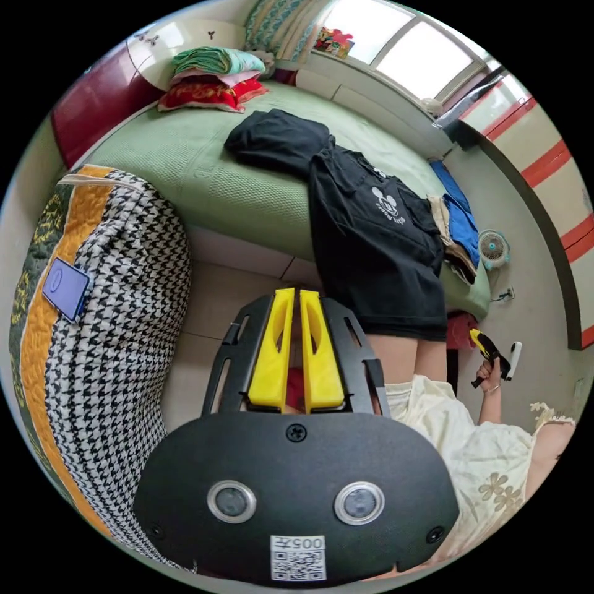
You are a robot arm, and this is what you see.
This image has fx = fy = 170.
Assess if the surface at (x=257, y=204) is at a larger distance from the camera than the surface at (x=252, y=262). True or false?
false
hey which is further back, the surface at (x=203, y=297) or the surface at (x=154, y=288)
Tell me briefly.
The surface at (x=203, y=297), it's more distant.
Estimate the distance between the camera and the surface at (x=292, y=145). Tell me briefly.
18.5 inches from the camera.
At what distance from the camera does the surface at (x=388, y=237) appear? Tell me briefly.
23.0 inches or so.
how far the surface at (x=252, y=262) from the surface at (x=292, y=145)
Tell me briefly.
Roughly 23.5 inches in a straight line.
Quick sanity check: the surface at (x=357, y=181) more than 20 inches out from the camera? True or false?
true
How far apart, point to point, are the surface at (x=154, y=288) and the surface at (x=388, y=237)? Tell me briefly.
Roughly 34.8 inches in a straight line.
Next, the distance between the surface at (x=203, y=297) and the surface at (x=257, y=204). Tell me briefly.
About 25.6 inches.
